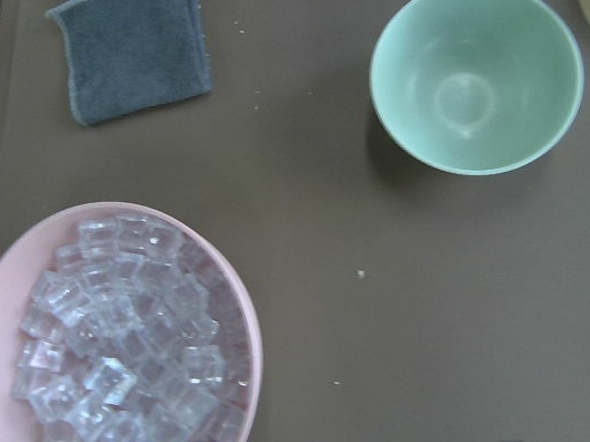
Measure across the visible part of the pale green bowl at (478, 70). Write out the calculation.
True size ≈ 13.5 cm
Opposite edges: (370, 77), (582, 77)
Size in the image = 582 − 370 = 212 px
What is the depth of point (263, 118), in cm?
42.5
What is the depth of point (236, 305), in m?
0.33
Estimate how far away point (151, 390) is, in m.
0.35
